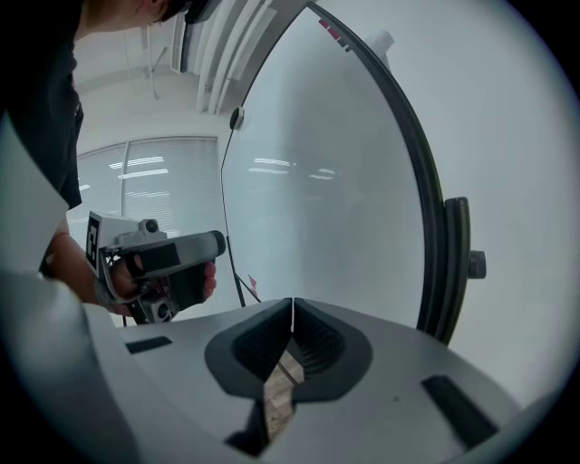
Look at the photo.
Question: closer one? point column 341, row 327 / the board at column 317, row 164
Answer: point column 341, row 327

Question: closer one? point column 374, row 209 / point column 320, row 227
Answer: point column 374, row 209

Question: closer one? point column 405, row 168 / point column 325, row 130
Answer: point column 405, row 168

